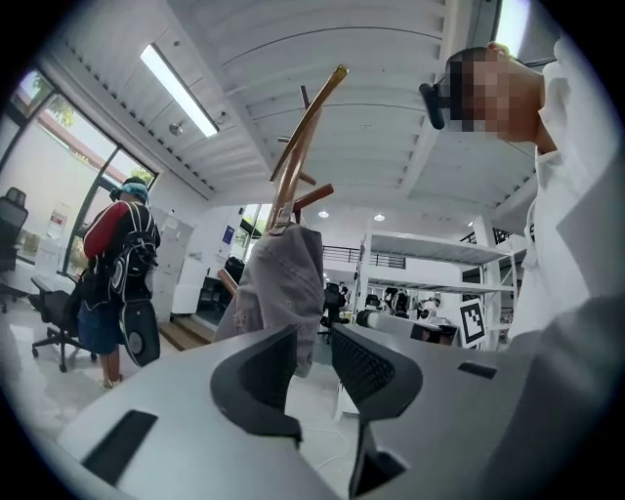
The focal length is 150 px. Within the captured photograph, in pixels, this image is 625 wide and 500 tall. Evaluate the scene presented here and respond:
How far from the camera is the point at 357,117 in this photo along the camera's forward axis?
1.185 m

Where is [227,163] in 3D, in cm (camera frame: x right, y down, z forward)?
(-144.4, -150.9, 207.9)

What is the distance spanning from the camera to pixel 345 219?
24.413ft

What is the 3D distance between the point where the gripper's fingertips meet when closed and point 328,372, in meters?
2.138

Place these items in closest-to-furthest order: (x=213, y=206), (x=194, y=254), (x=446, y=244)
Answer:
(x=446, y=244)
(x=194, y=254)
(x=213, y=206)

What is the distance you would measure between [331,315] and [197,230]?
11.197 feet

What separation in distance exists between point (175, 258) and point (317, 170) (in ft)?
9.053

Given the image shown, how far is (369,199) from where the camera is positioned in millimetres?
2160

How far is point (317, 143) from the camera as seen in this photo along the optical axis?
1591 millimetres

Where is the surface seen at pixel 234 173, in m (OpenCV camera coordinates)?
(-1.408, -1.441, 2.320)

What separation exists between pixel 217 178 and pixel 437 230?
777.3 cm

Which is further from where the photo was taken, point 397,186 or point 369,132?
point 397,186

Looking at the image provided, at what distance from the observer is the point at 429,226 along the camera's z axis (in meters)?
5.369

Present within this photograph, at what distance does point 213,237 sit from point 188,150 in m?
2.013

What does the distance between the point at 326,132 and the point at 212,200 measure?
9.589ft

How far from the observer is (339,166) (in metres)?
1.912

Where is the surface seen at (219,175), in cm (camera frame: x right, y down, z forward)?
(-179.6, -149.3, 238.7)

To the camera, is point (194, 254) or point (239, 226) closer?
point (194, 254)

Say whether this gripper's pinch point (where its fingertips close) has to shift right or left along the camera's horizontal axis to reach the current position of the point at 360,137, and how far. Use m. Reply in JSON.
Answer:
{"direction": "right", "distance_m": 0.552}

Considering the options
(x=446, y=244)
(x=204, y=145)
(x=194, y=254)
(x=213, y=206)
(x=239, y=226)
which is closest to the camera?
(x=446, y=244)

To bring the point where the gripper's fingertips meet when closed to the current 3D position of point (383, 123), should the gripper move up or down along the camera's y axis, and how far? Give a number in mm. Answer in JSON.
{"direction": "up", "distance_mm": 1418}

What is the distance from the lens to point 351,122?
49.38 inches

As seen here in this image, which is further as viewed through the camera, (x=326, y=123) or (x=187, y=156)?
(x=187, y=156)

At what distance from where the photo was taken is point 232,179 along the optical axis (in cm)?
247.7

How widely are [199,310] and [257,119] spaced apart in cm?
363.2

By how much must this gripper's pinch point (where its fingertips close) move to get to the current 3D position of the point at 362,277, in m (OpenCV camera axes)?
(0.467, 0.187, 1.229)

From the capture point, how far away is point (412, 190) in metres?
2.015
